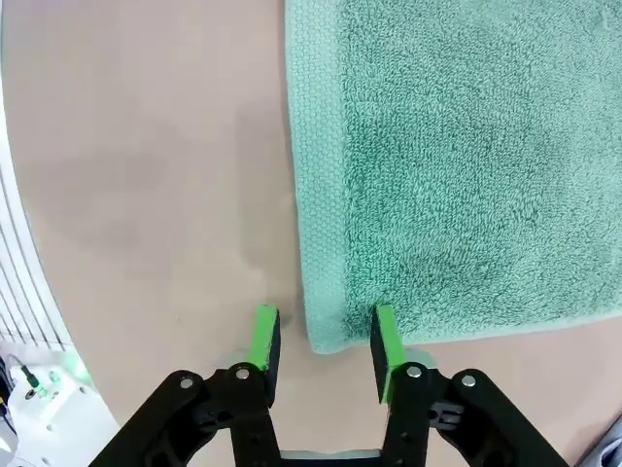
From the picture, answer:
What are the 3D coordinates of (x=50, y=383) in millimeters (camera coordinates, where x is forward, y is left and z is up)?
(343, 348, -188)

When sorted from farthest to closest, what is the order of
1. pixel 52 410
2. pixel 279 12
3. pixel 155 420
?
pixel 52 410 > pixel 279 12 > pixel 155 420

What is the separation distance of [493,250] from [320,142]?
8.9cm

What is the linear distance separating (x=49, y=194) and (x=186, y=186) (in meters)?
0.079

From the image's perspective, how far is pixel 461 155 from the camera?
0.127 m

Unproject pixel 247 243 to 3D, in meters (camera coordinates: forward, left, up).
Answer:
(0.145, 0.028, -0.001)

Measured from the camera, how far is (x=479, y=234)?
0.140m

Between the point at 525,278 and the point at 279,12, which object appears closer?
the point at 279,12

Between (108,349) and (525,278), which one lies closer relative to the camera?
(525,278)

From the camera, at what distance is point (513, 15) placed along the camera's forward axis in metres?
0.102

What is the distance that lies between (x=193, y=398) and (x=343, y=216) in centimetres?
8.7

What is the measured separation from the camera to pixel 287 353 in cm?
16.8

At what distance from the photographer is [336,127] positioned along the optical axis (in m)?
0.124

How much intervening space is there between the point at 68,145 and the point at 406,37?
149 millimetres

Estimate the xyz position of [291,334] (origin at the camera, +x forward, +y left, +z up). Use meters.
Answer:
(0.163, 0.011, -0.044)

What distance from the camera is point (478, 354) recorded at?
0.548ft

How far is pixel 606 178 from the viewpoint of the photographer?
12.5 cm

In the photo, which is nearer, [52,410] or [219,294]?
[219,294]

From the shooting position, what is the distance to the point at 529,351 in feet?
0.547

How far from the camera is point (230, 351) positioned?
169mm

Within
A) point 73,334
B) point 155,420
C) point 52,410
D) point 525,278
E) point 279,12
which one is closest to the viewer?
point 155,420

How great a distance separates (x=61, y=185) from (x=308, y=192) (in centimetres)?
11.8

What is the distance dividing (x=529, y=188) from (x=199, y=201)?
0.140 meters
